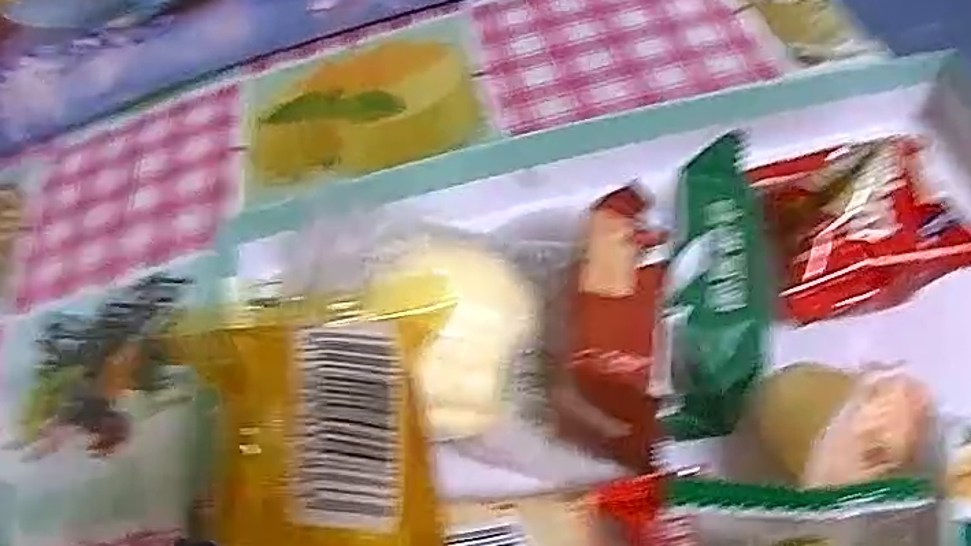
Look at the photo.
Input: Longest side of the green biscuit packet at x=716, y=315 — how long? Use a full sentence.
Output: The overall length of the green biscuit packet at x=716, y=315 works out to 9.2 centimetres.
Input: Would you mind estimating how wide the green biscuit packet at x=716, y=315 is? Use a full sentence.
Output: The physical width of the green biscuit packet at x=716, y=315 comes out to 3.1 centimetres.
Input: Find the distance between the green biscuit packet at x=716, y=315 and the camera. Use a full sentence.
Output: From the lens, the green biscuit packet at x=716, y=315 is about 22.4 centimetres away.
